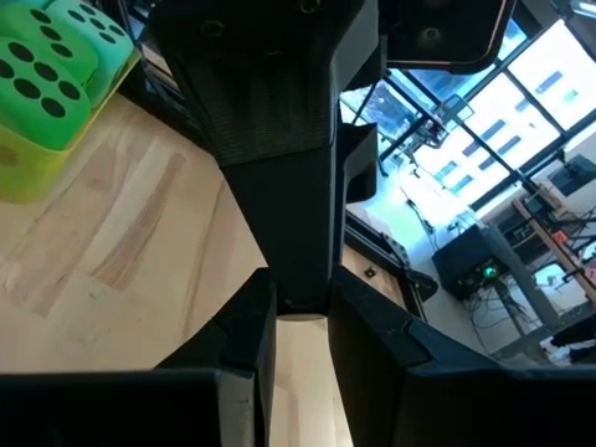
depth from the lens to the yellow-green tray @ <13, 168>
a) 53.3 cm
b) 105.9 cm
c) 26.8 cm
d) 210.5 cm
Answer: c
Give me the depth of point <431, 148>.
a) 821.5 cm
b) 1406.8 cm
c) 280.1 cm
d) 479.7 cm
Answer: d
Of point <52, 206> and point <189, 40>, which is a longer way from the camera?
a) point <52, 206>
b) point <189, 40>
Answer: a
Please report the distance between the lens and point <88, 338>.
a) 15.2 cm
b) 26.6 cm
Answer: b
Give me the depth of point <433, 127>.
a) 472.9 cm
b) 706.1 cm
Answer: a
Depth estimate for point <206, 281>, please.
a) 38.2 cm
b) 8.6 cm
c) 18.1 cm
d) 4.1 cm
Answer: a
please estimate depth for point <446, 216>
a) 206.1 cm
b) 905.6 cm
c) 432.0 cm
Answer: c
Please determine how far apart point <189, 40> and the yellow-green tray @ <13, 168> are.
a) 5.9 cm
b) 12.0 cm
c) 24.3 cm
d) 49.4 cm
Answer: c
